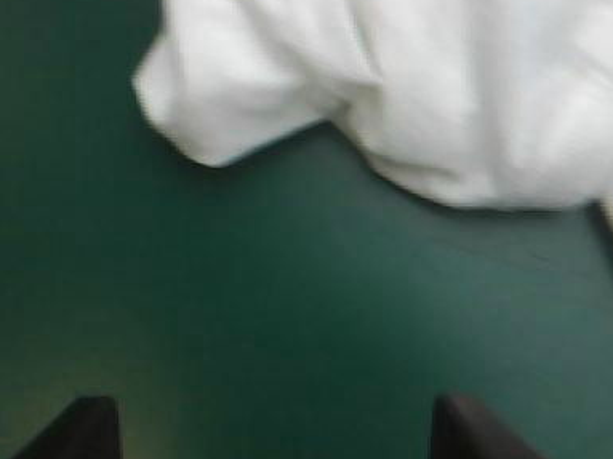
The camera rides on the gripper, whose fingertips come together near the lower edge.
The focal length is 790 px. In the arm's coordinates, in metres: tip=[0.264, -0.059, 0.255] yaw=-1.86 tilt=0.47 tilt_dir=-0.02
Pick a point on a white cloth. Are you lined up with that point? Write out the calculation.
White cloth: pixel (512, 51)
Spot straight below the gripper: (343, 370)
Offset right in the picture ≈ 0.067 m
Offset up in the picture ≈ 0.116 m
Picture right, in the arm's axes = (cos(yaw), sin(yaw)) = (cos(-1.86), sin(-1.86)) = (-0.285, -0.958)
Picture up, in the arm's axes = (-sin(yaw), cos(yaw)) = (0.958, -0.285)
Move = offset right × picture right + offset up × picture up = 0.067 × (-0.285, -0.958) + 0.116 × (0.958, -0.285) = (0.092, -0.097) m
New position = tip + move = (0.264, -0.059) + (0.092, -0.097) = (0.356, -0.156) m
Length of the move = √(0.092² + (-0.097)²) = 0.134 m
Lined up (within 0.02 m)? 0.134 ≥ 0.02, so no
